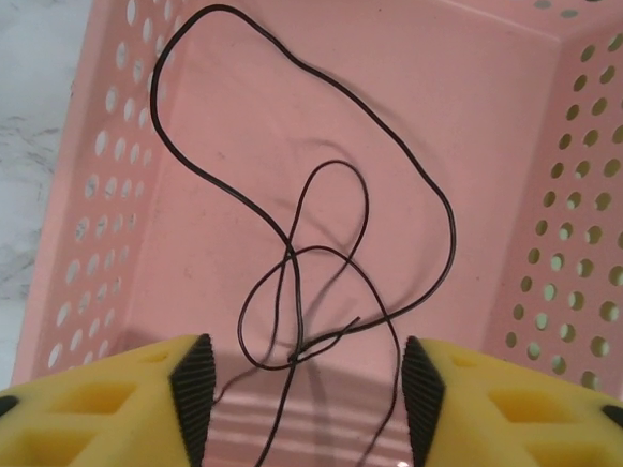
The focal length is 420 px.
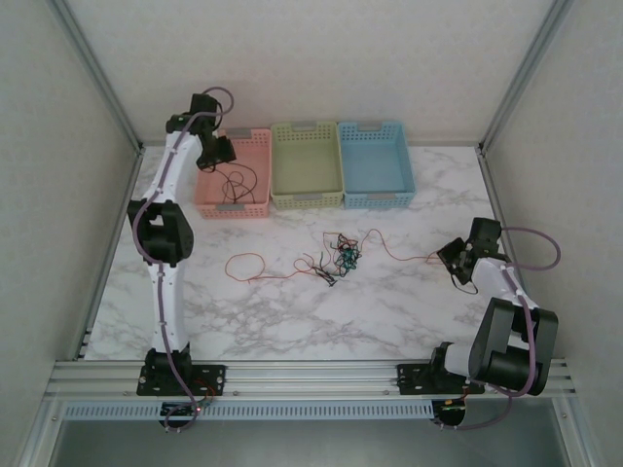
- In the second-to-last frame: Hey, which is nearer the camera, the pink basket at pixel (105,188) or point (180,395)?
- Point (180,395) is closer to the camera.
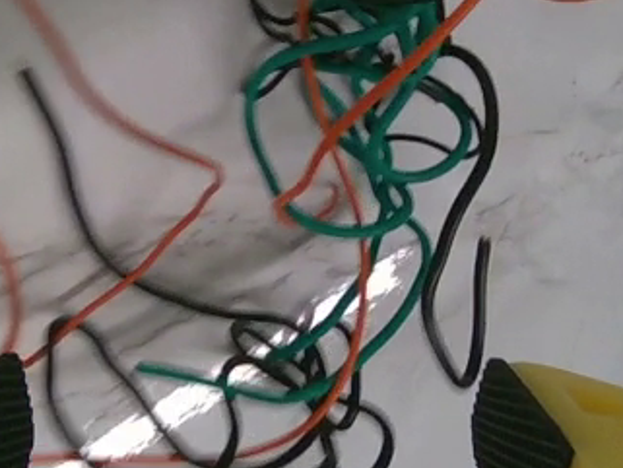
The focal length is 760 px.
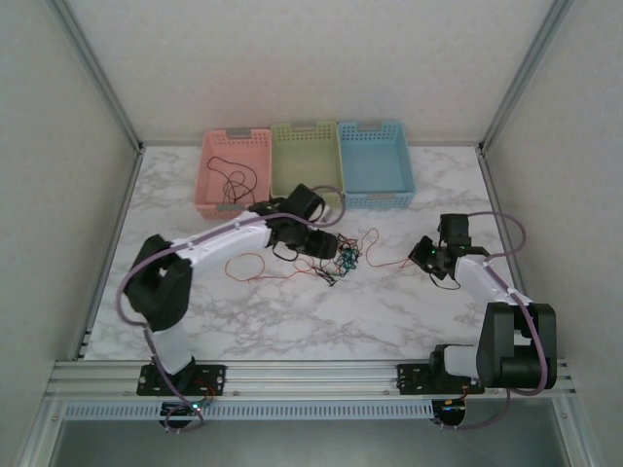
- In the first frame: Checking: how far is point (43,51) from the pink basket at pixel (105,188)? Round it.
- About 4 in.
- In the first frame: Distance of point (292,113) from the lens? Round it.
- Somewhere near 8 in.
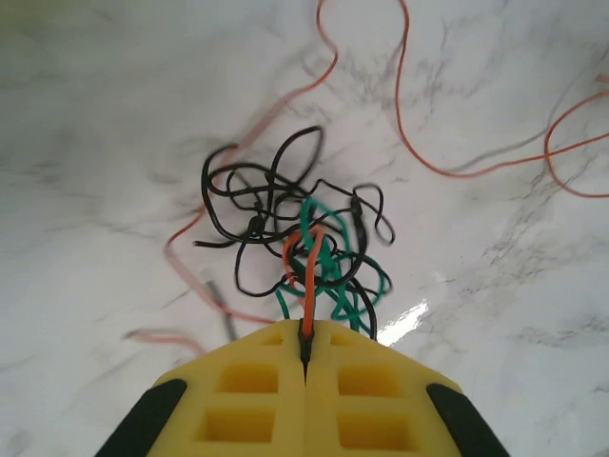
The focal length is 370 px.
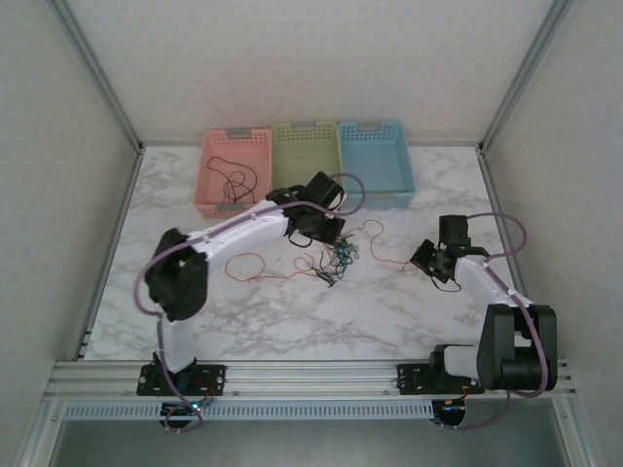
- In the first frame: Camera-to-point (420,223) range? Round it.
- 9 in from the camera.
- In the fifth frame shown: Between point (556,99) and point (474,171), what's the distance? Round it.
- Around 3 in, point to point.
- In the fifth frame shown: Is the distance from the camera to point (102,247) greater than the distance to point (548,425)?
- No
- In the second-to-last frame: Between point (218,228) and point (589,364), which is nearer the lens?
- Looks like point (218,228).
